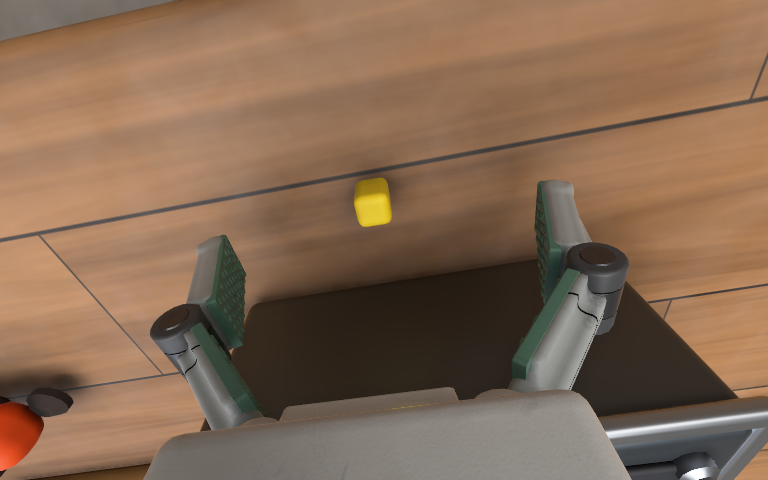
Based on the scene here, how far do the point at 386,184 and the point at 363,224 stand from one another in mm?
23

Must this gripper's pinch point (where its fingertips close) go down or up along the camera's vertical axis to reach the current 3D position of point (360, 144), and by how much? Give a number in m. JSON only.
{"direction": "up", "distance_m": 0.042}

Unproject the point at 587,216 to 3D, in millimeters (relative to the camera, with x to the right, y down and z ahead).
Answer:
(116, -13, 194)

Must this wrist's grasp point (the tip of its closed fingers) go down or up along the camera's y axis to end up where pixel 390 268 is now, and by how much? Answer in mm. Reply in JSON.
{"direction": "down", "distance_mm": 22}

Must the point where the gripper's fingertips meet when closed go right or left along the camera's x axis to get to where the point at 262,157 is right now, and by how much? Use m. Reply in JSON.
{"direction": "left", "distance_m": 0.058}

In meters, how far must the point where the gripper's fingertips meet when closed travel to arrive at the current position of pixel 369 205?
0.013

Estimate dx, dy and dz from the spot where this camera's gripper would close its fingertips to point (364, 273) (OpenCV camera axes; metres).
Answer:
(-0.011, 0.025, 0.053)

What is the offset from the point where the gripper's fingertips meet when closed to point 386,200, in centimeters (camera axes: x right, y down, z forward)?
(0.3, -1.4, 0.0)

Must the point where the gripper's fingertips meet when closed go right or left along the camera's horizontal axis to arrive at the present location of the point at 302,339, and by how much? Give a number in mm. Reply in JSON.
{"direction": "left", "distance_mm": 42}

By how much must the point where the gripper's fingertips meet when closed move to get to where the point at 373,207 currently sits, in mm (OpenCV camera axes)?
(-3, -11, 1)

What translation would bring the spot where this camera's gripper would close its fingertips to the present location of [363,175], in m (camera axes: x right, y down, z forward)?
(-0.009, -0.029, 0.017)

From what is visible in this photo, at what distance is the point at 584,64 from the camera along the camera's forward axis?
151 millimetres

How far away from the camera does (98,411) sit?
0.282 metres

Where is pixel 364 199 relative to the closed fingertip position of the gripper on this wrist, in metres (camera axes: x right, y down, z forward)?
(-0.008, -0.014, 0.000)

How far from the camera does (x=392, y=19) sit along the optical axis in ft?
0.456

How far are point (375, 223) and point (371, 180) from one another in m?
0.023

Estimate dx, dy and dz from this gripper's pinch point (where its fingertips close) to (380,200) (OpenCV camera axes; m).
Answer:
(0.000, -0.014, -0.001)

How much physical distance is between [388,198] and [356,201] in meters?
0.015

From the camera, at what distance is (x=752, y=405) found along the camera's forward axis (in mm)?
116

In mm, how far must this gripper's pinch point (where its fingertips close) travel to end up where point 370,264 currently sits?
54
